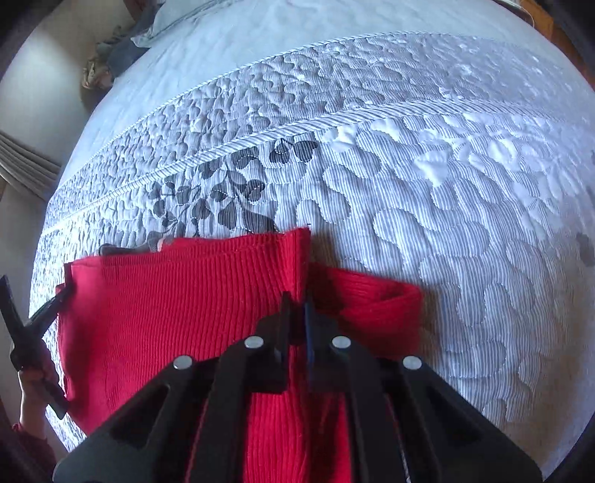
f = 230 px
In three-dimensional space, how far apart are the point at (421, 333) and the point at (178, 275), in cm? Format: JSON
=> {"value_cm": 16.4}
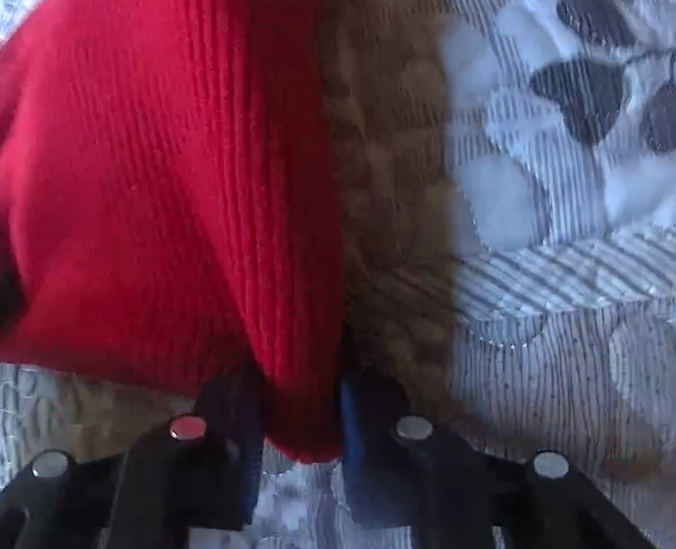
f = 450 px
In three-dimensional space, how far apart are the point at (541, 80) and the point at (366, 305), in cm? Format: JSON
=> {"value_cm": 7.4}
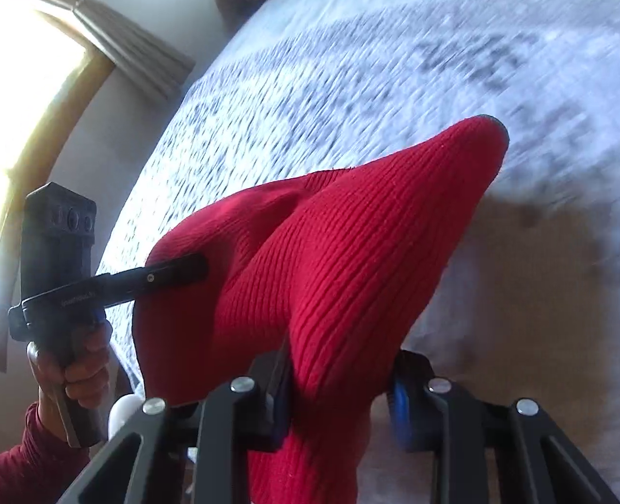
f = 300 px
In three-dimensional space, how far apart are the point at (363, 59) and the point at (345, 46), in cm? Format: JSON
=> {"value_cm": 8.1}
